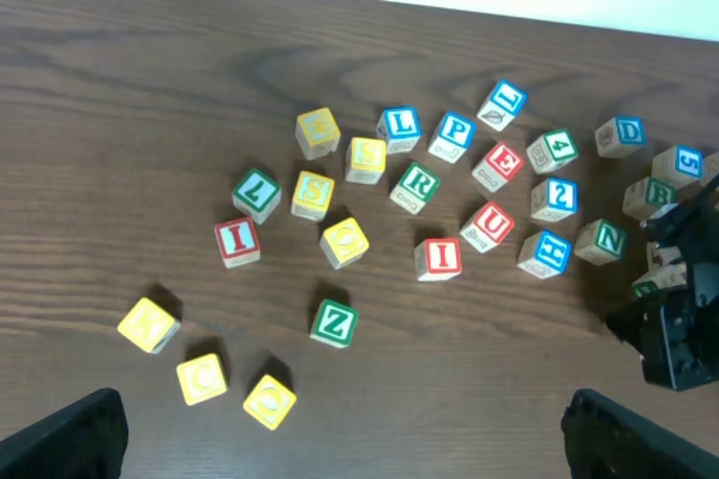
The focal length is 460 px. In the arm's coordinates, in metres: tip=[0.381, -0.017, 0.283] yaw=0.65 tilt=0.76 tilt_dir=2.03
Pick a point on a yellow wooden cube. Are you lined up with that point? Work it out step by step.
Yellow wooden cube: at (201, 375)
Going straight down, the gripper lands at: (277, 395)
Offset right in the picture ≈ -0.056 m
Offset up in the picture ≈ 0.014 m
Picture right, in the arm's axes = (cos(yaw), sin(yaw)) = (cos(0.65), sin(0.65)) = (0.796, 0.605)
Picture up, in the arm's axes = (-sin(yaw), cos(yaw)) = (-0.605, 0.796)
Move = offset right × picture right + offset up × picture up = -0.056 × (0.796, 0.605) + 0.014 × (-0.605, 0.796) = (-0.053, -0.023) m
Goal = tip + move = (0.381, -0.017) + (-0.053, -0.023) = (0.328, -0.040) m
Distance to move = √((-0.053)² + (-0.023)²) = 0.058 m
Lined up (within 0.02 m)? 0.058 ≥ 0.02, so no
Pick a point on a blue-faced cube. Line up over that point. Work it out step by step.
Blue-faced cube: at (504, 101)
Going straight down, the gripper lands at: (277, 395)
Offset right in the picture ≈ 0.203 m
Offset up in the picture ≈ 0.272 m
Picture right, in the arm's axes = (cos(yaw), sin(yaw)) = (cos(0.65), sin(0.65)) = (0.796, 0.605)
Picture up, in the arm's axes = (-sin(yaw), cos(yaw)) = (-0.605, 0.796)
Move = offset right × picture right + offset up × picture up = 0.203 × (0.796, 0.605) + 0.272 × (-0.605, 0.796) = (-0.003, 0.339) m
Goal = tip + move = (0.381, -0.017) + (-0.003, 0.339) = (0.378, 0.322) m
Distance to move = √((-0.003)² + 0.339²) = 0.339 m
Lined up to begin with (within 0.02 m)? 0.339 ≥ 0.02, so no
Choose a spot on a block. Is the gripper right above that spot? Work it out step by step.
Block: at (437, 253)
Going straight down, the gripper lands at: (277, 395)
Offset right in the picture ≈ 0.128 m
Offset up in the picture ≈ 0.116 m
Picture right, in the arm's axes = (cos(yaw), sin(yaw)) = (cos(0.65), sin(0.65)) = (0.796, 0.605)
Picture up, in the arm's axes = (-sin(yaw), cos(yaw)) = (-0.605, 0.796)
Move = offset right × picture right + offset up × picture up = 0.128 × (0.796, 0.605) + 0.116 × (-0.605, 0.796) = (0.032, 0.170) m
Goal = tip + move = (0.381, -0.017) + (0.032, 0.170) = (0.413, 0.153) m
Distance to move = √(0.032² + 0.170²) = 0.173 m
Lined up (within 0.02 m)? 0.173 ≥ 0.02, so no
